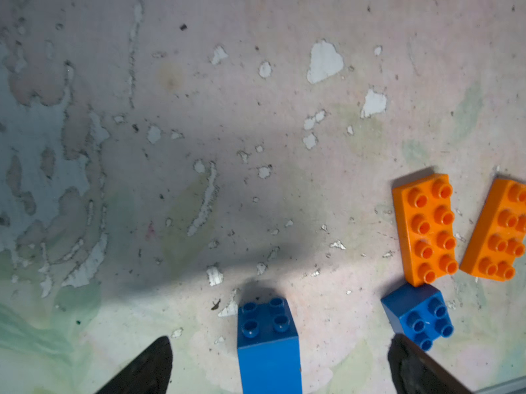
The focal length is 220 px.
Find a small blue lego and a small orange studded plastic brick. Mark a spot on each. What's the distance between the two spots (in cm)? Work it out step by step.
Small blue lego: at (416, 312), depth ≈ 14.0 cm
Small orange studded plastic brick: at (425, 216), depth ≈ 13.7 cm
Offset across the image ≈ 5.7 cm
Depth offset = 14.0 − 13.7 = 0.3 cm
Straight-line distance = √(offset across the image² + depth offset²) = √(5.7² + 0.3²) = 5.7 cm
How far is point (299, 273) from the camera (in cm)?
14.0
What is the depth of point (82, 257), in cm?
11.7
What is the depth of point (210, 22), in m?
0.10
